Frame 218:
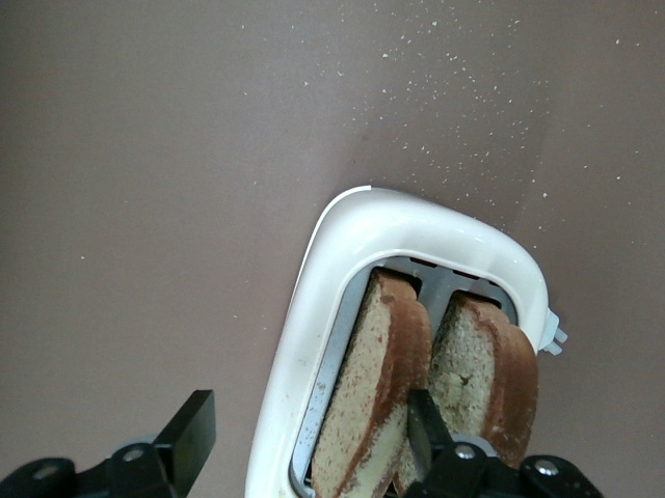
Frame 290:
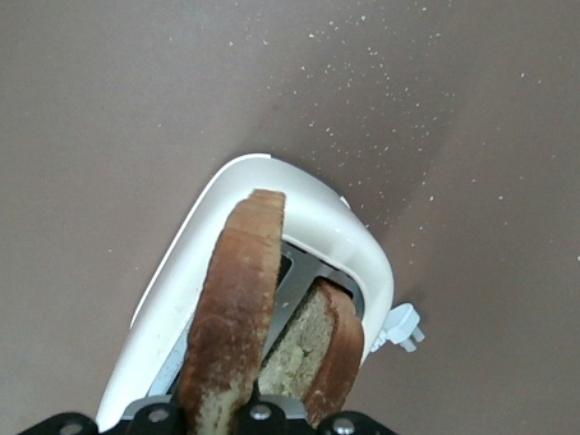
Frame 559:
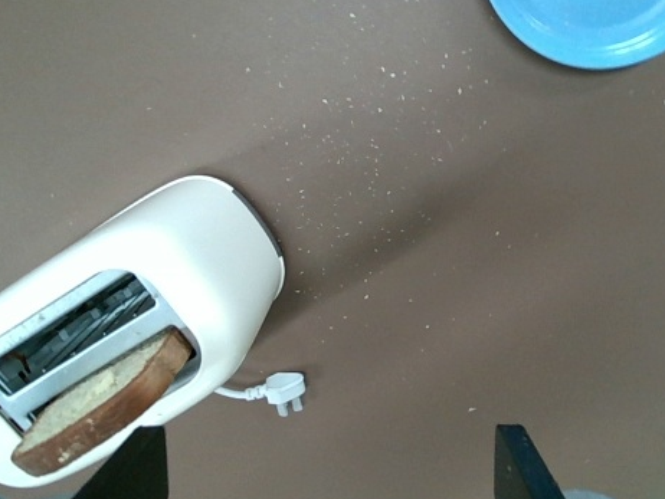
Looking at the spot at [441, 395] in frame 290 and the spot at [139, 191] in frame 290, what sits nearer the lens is the spot at [139, 191] in frame 290.
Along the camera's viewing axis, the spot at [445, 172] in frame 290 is 44.9 cm out.
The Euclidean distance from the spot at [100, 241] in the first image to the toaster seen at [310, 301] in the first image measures 25.1 cm.
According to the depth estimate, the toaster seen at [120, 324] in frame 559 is 36.7 cm from the camera.
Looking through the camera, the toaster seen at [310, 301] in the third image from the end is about 19.5 cm away.
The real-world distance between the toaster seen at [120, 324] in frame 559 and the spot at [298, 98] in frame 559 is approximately 22.3 cm.
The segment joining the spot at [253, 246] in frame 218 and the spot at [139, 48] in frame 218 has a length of 18.3 cm.
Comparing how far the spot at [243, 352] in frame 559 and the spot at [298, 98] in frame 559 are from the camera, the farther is the spot at [298, 98] in frame 559.
